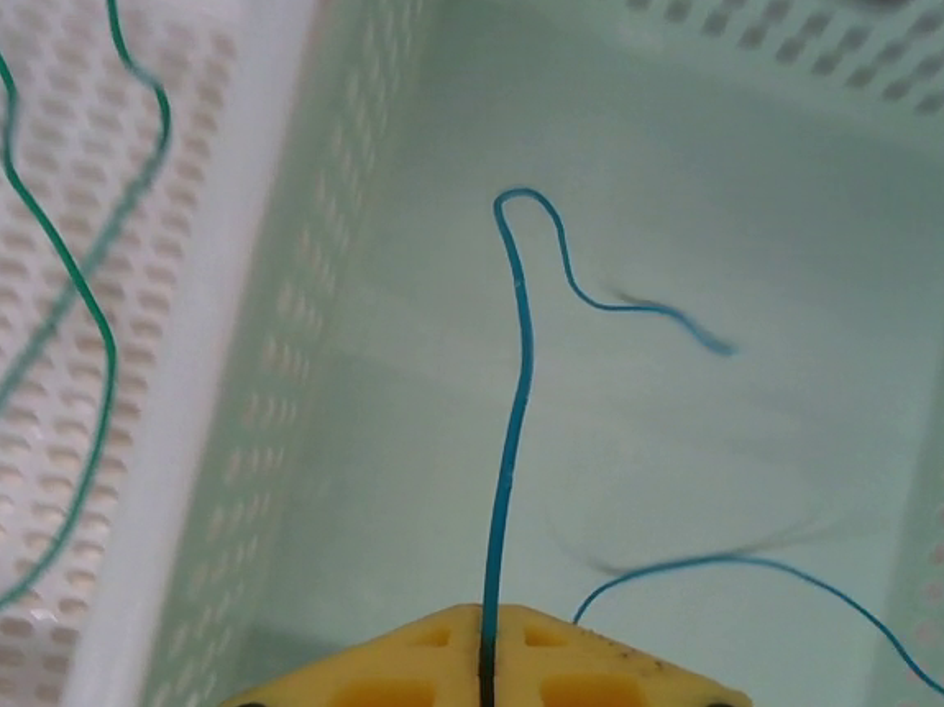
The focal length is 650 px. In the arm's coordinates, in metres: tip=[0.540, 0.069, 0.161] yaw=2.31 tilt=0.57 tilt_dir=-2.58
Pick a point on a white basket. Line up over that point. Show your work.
White basket: at (779, 164)
Where the gripper would land: (441, 534)
Gap right in the image ~ 0.133 m
Gap up in the image ~ 0.143 m
Image right, in the arm's axes = (cos(yaw), sin(yaw)) = (cos(2.31), sin(2.31)) = (-0.674, 0.739)
Image up, in the arm's axes = (-sin(yaw), cos(yaw)) = (-0.739, -0.674)
Move = gap right * image right + gap up * image up = 0.133 * (-0.674, 0.739) + 0.143 * (-0.739, -0.674) = (-0.195, 0.002) m
Target = tip + move = (0.540, 0.069) + (-0.195, 0.002) = (0.345, 0.071) m
Distance to move = sqrt((-0.195)**2 + 0.002**2) = 0.195 m
Lined up already (within 0.02 m)? 0.195 >= 0.02, so no
